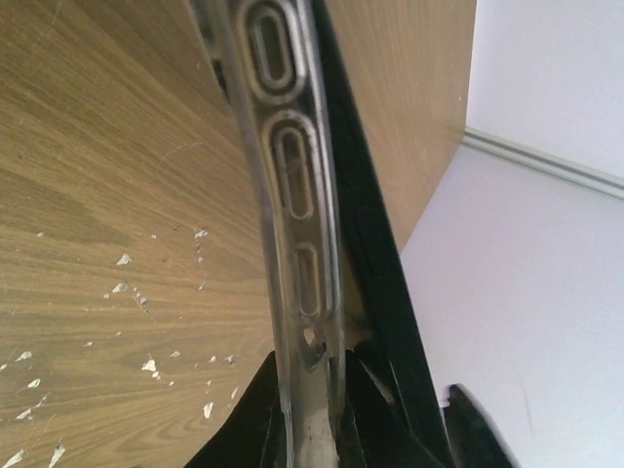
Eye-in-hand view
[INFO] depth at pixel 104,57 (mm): 128
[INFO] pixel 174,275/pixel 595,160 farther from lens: pixel 595,160
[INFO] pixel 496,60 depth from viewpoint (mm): 533
